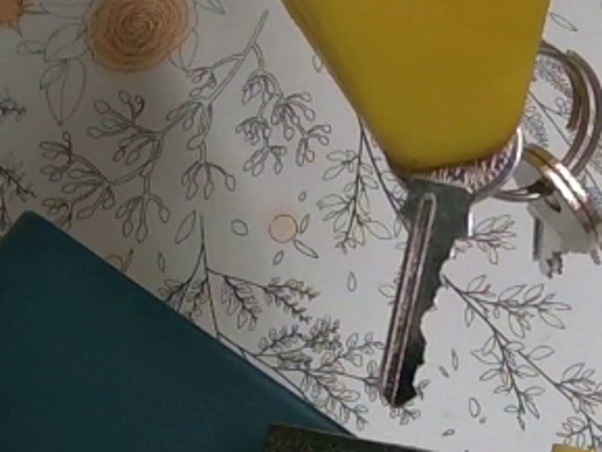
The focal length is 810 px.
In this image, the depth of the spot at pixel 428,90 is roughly 8.7 centimetres.
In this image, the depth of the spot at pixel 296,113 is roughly 26.4 centimetres.
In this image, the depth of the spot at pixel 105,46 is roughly 28.9 centimetres.
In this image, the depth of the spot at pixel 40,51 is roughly 29.4 centimetres.
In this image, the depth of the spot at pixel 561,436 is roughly 21.2 centimetres.
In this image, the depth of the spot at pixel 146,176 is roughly 26.7 centimetres.
